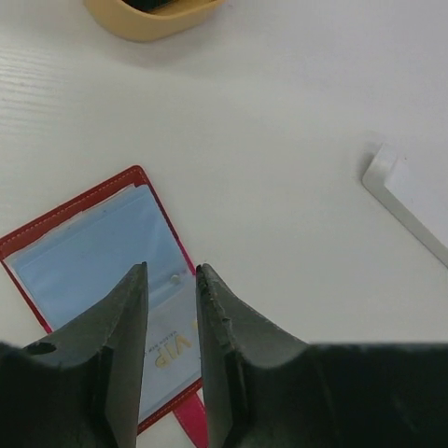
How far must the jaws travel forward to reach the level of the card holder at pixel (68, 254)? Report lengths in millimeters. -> 59
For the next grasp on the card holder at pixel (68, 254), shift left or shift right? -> left
